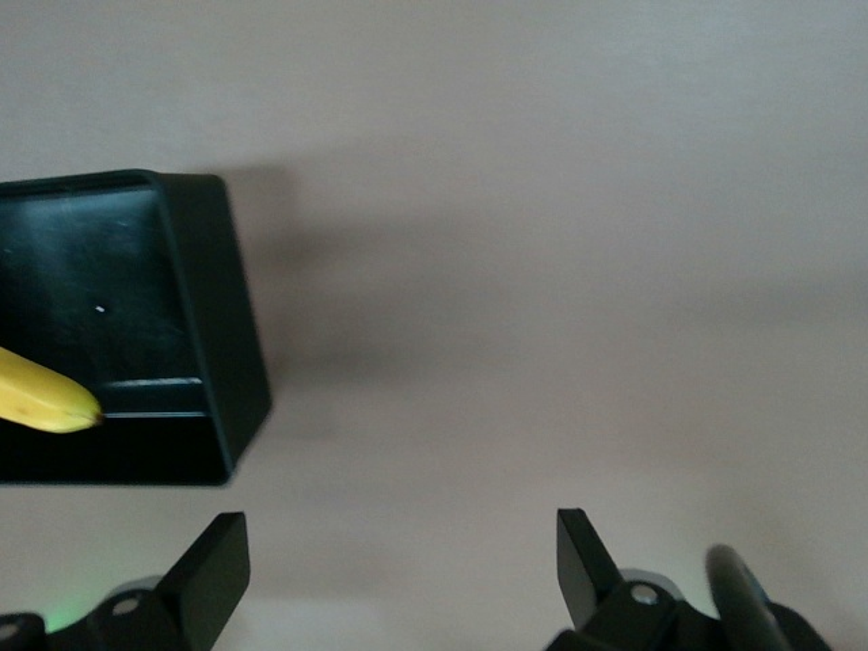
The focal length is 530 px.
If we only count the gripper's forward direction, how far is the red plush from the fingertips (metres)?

This image doesn't seem to have a red plush in it.

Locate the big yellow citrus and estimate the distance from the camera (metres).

I can't see the big yellow citrus here.

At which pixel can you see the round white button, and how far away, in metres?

I can't spot any round white button.

